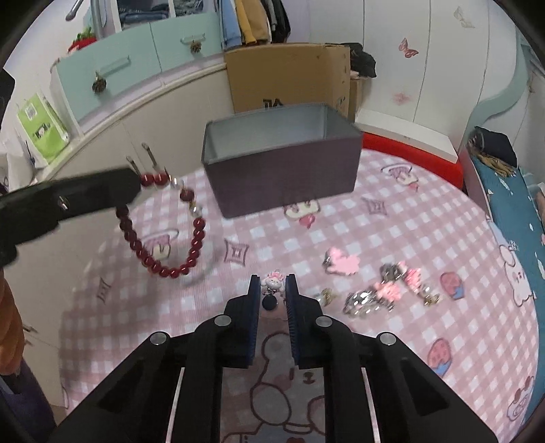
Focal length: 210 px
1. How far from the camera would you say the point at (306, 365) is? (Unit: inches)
2.6 inches.
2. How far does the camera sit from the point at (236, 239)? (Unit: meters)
0.189 meters.
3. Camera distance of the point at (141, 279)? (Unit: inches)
6.7 inches.
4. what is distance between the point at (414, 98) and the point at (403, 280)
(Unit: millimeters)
1380 millimeters.
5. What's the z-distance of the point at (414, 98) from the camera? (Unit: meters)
0.907 meters.
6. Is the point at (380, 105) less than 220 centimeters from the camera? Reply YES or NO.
YES.
